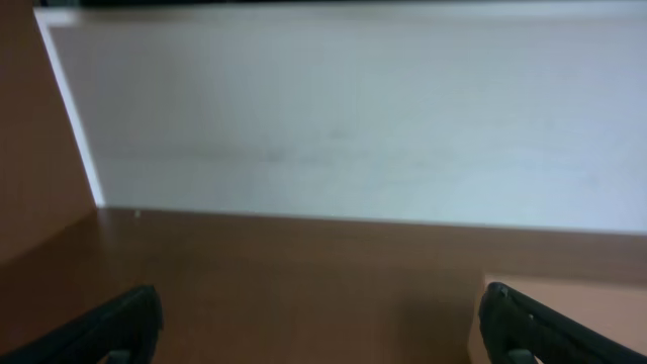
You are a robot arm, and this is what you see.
the spot at pixel (28,252) range from camera:
55 cm.
the spot at pixel (270,39) or the spot at pixel (178,322) farther away:
The spot at pixel (270,39).
the spot at pixel (503,123) depth from viewpoint:
56 cm.
the spot at pixel (558,43) z distance from camera:
50 cm.
3D distance between the spot at pixel (615,211) and the spot at pixel (178,322):
74 cm.
distance between the spot at pixel (28,252) and the spot at pixel (295,117):
51 cm.
the spot at pixel (295,117) range from camera:
59 cm.
